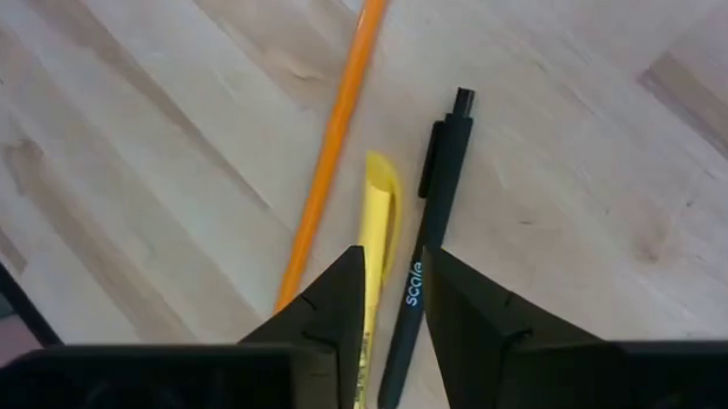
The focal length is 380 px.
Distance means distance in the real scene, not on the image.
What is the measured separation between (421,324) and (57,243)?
22.8 centimetres

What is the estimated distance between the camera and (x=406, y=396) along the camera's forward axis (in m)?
0.17

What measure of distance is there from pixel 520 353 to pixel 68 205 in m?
0.26

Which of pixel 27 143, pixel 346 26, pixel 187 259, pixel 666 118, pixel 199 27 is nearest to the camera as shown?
pixel 666 118

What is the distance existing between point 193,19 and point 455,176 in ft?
0.45

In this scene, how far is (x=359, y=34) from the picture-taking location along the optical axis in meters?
0.14

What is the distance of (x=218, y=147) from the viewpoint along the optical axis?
17.8 centimetres

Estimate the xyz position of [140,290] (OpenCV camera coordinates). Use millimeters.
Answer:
(-125, 48, 215)

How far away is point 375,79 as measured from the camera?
14.6cm

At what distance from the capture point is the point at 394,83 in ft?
0.47

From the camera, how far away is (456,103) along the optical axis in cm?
13.5

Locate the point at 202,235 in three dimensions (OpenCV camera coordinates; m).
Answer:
(-0.081, 0.015, 0.191)

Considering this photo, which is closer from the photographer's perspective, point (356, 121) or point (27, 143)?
point (356, 121)

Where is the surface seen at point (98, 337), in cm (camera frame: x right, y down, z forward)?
(-16.4, 8.2, 23.6)

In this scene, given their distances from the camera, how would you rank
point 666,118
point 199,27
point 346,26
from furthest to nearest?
1. point 199,27
2. point 346,26
3. point 666,118

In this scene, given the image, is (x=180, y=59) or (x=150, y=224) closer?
(x=180, y=59)

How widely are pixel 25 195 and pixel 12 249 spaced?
0.145 ft

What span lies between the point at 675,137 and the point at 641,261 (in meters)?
0.04

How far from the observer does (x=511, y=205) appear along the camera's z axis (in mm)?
137

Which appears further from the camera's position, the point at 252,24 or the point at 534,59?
the point at 252,24

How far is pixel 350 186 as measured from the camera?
15.8 cm

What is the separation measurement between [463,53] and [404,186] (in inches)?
2.06

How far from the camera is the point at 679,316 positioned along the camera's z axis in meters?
0.12
